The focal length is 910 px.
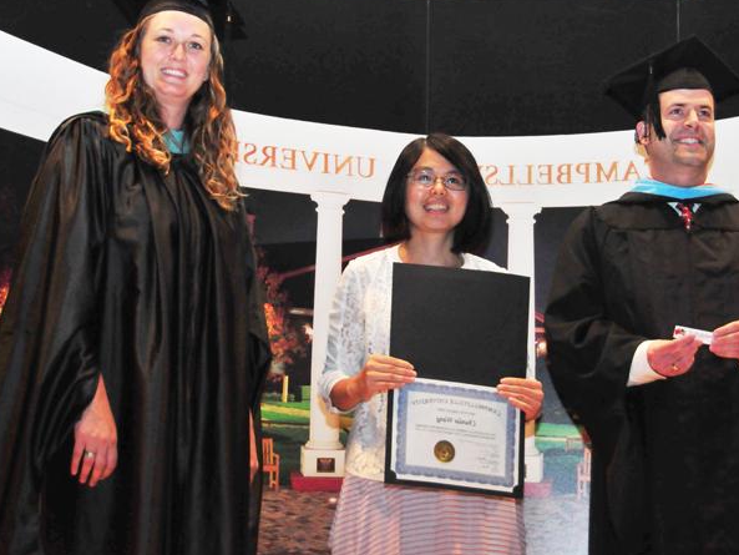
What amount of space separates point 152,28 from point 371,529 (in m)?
1.65

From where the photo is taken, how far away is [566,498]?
4.00 m

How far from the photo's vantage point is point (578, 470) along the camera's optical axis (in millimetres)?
4003

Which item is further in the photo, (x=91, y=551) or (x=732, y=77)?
(x=732, y=77)

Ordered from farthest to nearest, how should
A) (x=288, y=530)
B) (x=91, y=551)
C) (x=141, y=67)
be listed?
(x=288, y=530), (x=141, y=67), (x=91, y=551)

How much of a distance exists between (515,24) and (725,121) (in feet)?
3.42

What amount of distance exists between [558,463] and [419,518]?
1.36 metres

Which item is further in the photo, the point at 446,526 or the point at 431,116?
the point at 431,116

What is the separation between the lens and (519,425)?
2773mm

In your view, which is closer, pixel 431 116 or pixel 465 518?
pixel 465 518

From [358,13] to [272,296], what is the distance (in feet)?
4.46

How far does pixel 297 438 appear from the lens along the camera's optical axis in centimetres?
406

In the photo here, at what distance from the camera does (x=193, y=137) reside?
2739mm

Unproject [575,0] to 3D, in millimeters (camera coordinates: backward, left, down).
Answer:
(-4190, -950, -1278)

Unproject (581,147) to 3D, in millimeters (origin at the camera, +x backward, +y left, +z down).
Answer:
(-4142, -966, -591)

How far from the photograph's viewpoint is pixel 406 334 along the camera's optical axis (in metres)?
2.82

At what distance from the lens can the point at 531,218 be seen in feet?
13.6

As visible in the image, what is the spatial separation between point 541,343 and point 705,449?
1.37 m

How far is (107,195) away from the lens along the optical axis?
2.42 metres

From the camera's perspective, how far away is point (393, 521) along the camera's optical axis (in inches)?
112

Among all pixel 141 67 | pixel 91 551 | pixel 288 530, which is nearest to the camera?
pixel 91 551

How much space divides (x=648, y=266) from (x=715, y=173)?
1.34 meters

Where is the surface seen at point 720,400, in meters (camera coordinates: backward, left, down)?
(-2.80, -1.08, 0.38)
